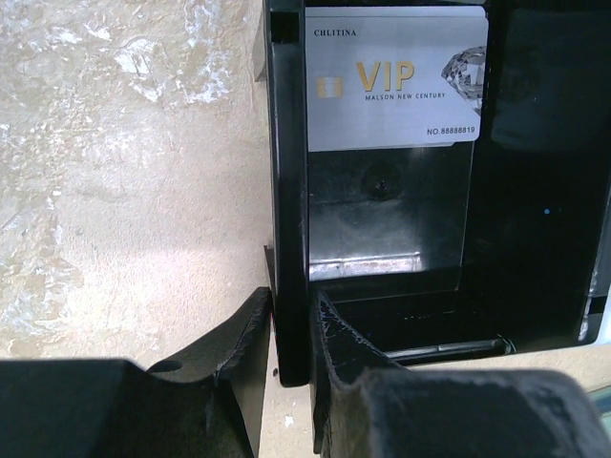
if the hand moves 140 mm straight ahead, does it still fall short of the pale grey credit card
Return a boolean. false
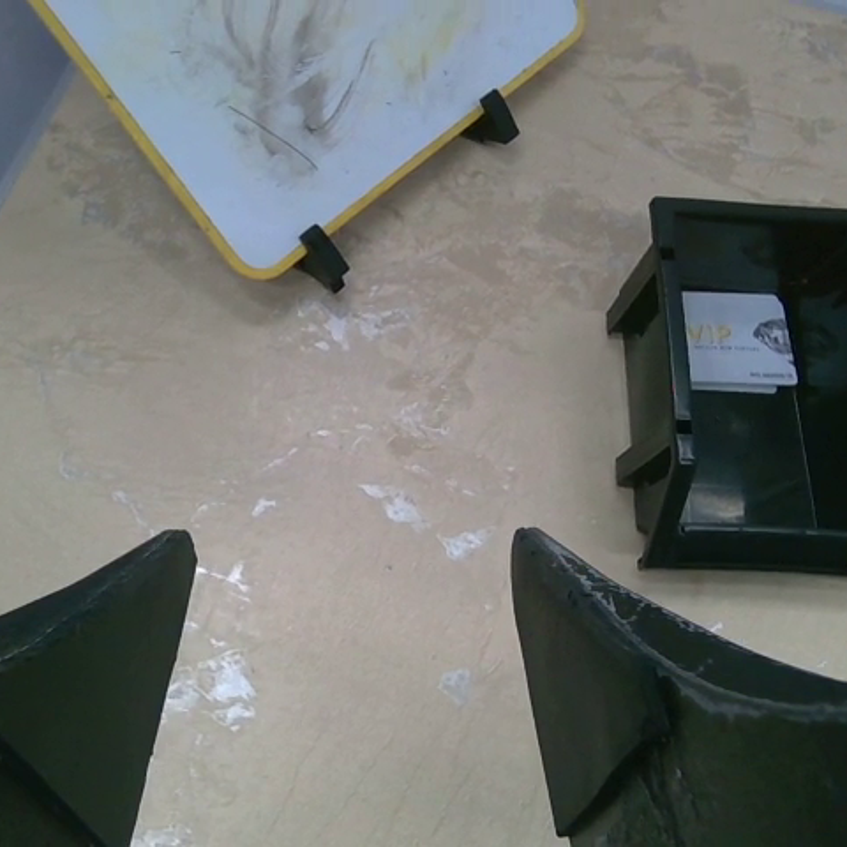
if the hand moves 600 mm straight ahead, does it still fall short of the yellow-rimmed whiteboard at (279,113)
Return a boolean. false
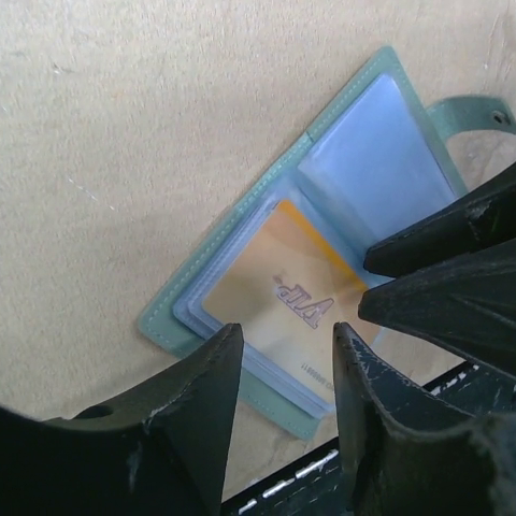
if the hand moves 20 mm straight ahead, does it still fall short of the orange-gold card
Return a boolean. true
